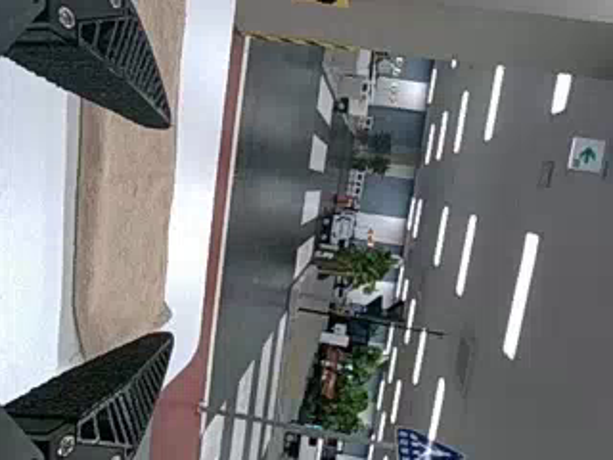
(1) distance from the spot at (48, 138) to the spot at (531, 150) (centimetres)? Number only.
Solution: 483.5
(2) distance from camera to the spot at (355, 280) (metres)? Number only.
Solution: 9.096
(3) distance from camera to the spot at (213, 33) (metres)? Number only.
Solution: 0.611
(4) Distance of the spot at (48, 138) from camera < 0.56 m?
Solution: Yes
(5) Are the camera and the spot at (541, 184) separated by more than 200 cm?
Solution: Yes
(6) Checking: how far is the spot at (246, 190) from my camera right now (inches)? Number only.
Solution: 147.9
